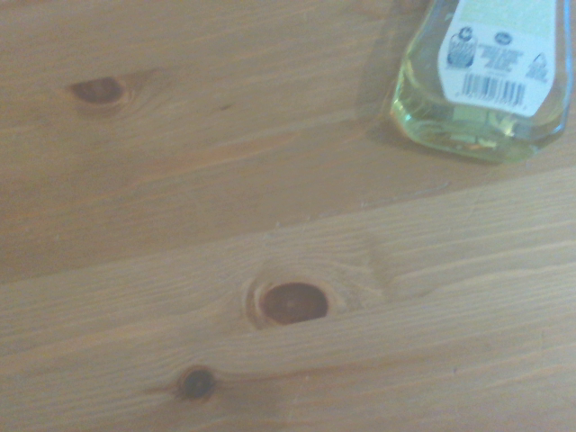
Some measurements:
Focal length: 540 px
Point to the sanitizer, then give the depth in millimeters. Answer: (x=481, y=81), 229 millimeters
